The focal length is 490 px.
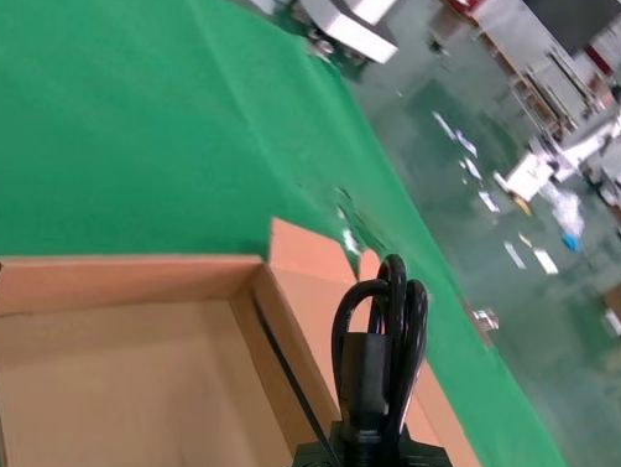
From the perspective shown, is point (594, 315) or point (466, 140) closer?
point (594, 315)

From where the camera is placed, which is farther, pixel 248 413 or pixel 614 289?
pixel 614 289

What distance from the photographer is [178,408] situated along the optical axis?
0.316 m

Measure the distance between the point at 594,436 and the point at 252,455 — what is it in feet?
8.303

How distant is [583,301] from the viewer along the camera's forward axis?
321.6cm

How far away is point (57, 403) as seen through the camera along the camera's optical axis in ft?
0.892

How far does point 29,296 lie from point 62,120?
17.1 cm

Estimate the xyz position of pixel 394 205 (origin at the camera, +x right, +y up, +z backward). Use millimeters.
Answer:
(118, 40, -680)

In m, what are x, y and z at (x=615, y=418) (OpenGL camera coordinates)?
(1.686, -1.018, -2.506)

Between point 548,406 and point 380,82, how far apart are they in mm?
2117

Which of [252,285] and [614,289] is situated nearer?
[252,285]

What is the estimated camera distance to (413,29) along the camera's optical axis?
14.497ft

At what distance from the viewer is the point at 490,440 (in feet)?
1.691

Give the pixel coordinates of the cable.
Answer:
[377, 342]

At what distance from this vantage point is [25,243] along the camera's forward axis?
0.319 meters

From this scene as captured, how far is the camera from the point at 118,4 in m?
0.532

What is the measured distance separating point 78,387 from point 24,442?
40 millimetres

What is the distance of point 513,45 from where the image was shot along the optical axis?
213.87 inches
